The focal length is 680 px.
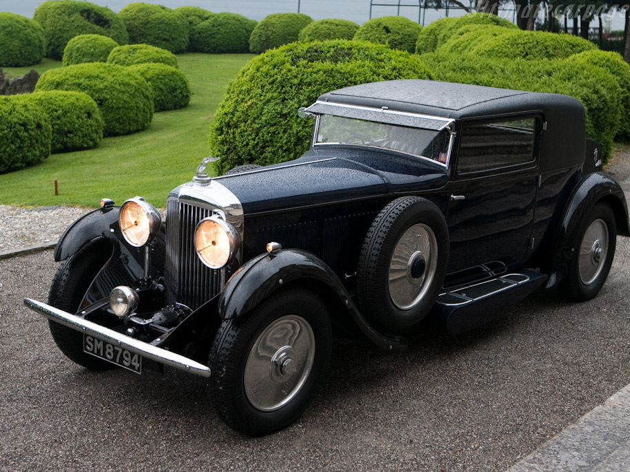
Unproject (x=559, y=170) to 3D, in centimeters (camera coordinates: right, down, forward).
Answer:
(191, -51, 526)

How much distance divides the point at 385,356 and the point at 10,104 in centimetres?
1063

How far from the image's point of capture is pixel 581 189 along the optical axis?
5.30m

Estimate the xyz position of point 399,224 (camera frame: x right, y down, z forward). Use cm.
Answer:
(49, -6, 391)

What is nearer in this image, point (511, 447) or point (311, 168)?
point (511, 447)

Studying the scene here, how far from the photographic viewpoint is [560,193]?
5.36 metres

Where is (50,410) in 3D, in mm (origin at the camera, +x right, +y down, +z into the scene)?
(-1490, 983, 3830)

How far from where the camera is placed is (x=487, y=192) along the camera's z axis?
4756 millimetres

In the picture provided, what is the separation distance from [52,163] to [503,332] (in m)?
10.5

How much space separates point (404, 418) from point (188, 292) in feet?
4.68

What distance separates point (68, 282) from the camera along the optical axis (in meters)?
4.15

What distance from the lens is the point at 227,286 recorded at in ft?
11.2

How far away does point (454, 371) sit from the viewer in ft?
14.3

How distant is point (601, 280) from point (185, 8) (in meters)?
31.6

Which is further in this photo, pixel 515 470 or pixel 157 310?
pixel 157 310

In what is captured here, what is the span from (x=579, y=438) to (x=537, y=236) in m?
2.01

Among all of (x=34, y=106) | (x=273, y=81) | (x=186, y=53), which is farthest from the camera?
(x=186, y=53)

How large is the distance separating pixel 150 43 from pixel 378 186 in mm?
27159

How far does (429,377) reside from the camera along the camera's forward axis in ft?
14.0

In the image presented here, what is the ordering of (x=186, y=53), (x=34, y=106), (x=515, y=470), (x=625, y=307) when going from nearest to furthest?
(x=515, y=470)
(x=625, y=307)
(x=34, y=106)
(x=186, y=53)

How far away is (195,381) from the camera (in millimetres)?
4162

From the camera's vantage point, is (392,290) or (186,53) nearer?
(392,290)

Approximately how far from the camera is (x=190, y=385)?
13.5 ft
